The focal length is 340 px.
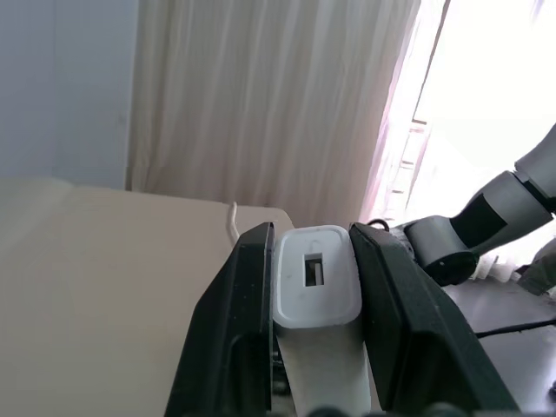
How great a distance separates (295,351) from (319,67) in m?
1.331

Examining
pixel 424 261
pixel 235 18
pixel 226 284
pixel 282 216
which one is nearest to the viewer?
pixel 226 284

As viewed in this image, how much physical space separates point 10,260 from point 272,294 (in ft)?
1.562

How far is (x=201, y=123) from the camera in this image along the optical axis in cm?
128.0

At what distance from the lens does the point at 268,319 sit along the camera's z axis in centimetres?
6.4

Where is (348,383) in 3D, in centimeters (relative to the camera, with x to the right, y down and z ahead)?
(1.8, 4.4, 8.5)

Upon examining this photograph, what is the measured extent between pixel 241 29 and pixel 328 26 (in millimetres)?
315

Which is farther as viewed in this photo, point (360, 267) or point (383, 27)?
point (383, 27)

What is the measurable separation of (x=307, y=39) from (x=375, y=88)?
12.98 inches

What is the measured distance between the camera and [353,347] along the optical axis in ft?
0.255

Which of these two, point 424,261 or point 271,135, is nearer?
point 424,261

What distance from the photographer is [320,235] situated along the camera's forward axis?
0.094 meters

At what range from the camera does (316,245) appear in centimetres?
9.1

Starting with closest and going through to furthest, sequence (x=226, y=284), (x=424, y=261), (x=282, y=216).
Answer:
(x=226, y=284), (x=424, y=261), (x=282, y=216)

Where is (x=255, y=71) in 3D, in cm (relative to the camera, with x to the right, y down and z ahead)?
(-8.0, -50.0, 123.7)

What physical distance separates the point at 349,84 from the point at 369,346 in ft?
4.495

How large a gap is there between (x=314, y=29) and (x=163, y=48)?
53.2 centimetres

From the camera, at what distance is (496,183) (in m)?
0.360

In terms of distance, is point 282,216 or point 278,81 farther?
point 278,81

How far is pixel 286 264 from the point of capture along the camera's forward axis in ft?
0.286

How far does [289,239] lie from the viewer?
0.095 metres

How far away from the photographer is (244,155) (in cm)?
134.8

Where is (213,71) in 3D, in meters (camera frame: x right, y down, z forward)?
(-0.230, -0.492, 1.215)
